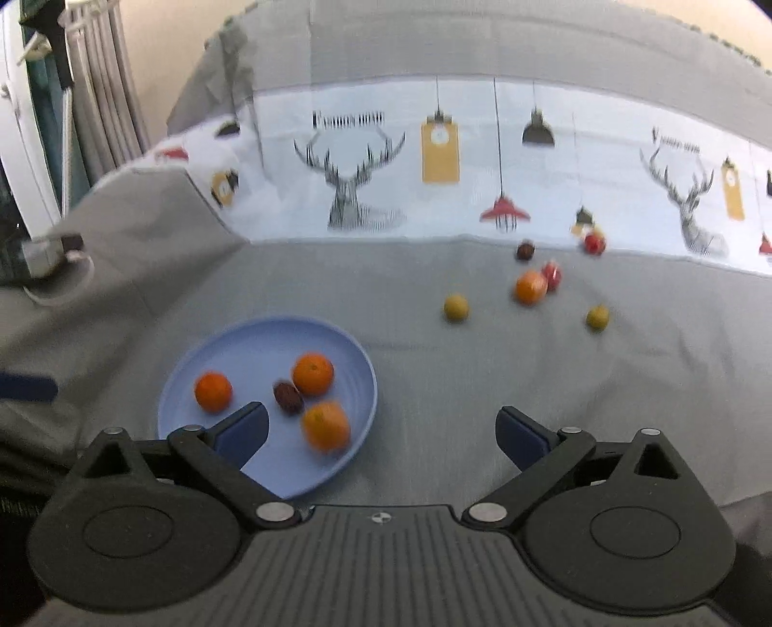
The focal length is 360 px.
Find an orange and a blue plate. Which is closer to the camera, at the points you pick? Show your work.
Orange: pixel (325, 421), depth ≈ 25.9 cm
Blue plate: pixel (255, 353), depth ≈ 35.1 cm
Comparison: 25.9 < 35.1
Answer: orange
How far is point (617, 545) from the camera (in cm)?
4.2
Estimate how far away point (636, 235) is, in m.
0.480
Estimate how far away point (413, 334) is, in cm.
37.3
